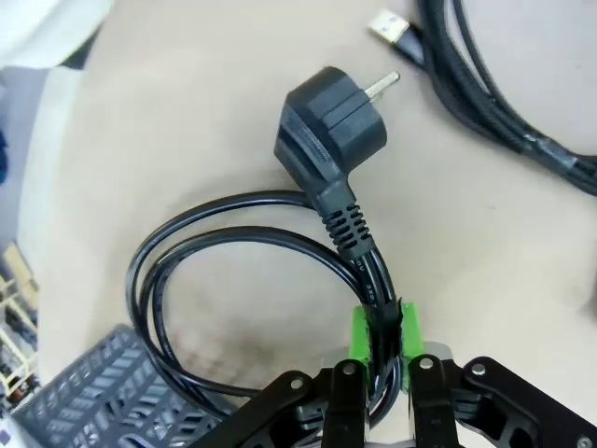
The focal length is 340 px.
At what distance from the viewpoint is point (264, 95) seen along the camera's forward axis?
14.5 cm

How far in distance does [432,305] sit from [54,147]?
1695 millimetres

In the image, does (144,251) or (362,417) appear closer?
(362,417)

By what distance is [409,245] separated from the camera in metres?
0.157

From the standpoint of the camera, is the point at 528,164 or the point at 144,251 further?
the point at 144,251

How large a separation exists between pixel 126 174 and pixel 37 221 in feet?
6.149

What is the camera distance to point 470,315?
0.163m

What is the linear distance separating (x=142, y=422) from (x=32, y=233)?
198.5cm

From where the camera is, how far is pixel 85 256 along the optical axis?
0.217m

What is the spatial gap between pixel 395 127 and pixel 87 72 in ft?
0.584

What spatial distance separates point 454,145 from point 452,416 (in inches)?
4.30

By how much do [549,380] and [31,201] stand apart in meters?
2.099

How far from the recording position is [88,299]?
0.780ft

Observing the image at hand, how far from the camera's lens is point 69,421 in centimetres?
14.9

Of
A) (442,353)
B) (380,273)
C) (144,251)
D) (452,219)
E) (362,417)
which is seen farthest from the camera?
(144,251)

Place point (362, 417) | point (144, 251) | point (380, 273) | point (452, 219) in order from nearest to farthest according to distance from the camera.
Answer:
point (362, 417), point (380, 273), point (452, 219), point (144, 251)

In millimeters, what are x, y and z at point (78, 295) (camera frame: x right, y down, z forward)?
(-186, 56, 240)

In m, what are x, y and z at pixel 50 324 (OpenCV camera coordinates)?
(-0.262, 0.100, 0.278)

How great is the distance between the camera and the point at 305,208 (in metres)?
0.162

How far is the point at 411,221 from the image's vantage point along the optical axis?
0.499 feet

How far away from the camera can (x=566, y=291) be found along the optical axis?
0.470 feet

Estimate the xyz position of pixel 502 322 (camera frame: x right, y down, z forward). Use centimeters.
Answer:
(11.3, 5.2, 16.0)
